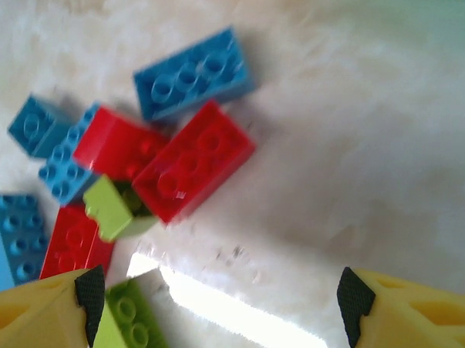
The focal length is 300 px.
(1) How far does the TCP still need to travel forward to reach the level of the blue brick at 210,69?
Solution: 4.1 in
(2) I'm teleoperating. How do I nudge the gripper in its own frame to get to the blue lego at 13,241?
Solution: 5.1 in to the left, then 2.0 in down, then 3.3 in forward
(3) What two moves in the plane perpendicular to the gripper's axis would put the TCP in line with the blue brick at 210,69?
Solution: 0.2 in to the left, then 2.0 in up
